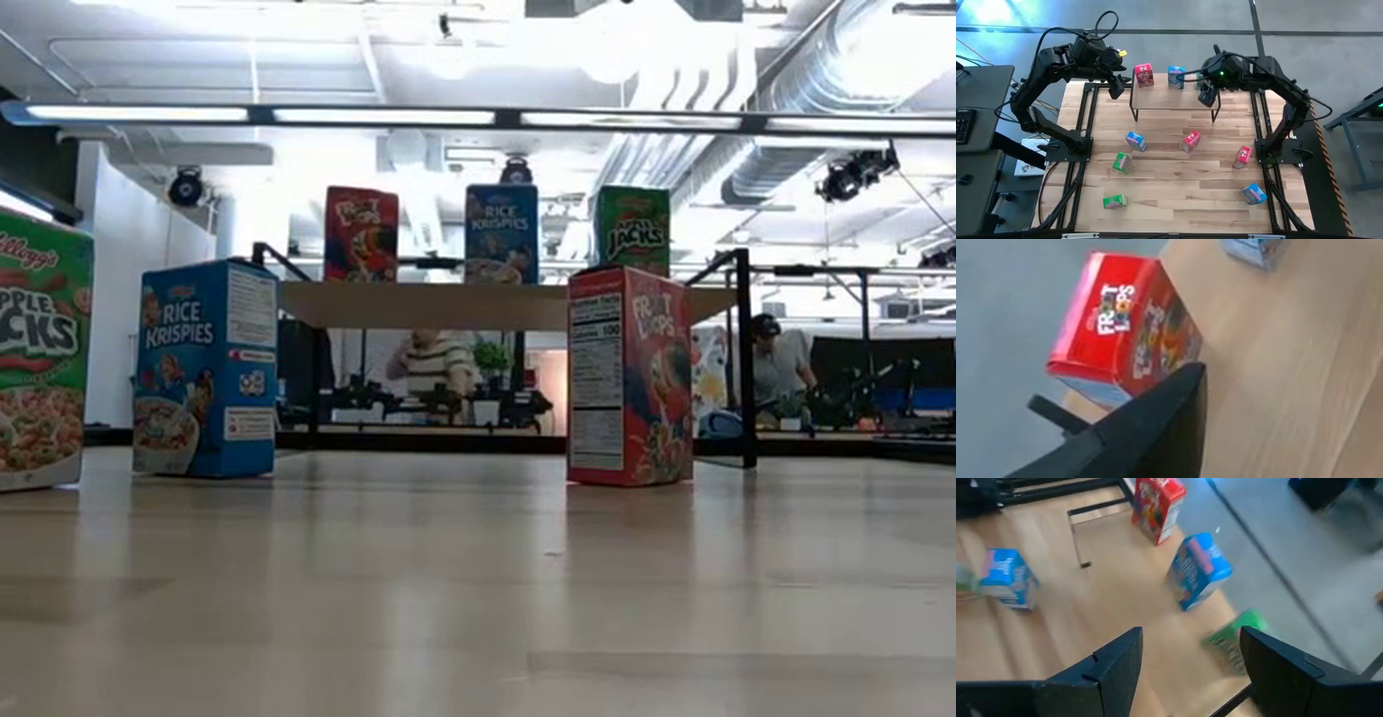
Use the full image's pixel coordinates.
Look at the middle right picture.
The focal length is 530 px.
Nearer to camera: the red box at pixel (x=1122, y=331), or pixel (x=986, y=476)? red box at pixel (x=1122, y=331)
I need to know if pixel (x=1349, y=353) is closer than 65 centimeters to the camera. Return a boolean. true
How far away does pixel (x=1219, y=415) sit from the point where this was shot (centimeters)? 37.5
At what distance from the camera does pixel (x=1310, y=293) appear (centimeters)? 38.7
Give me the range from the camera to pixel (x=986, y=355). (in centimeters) 168.9
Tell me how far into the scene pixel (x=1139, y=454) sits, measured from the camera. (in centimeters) 7.0
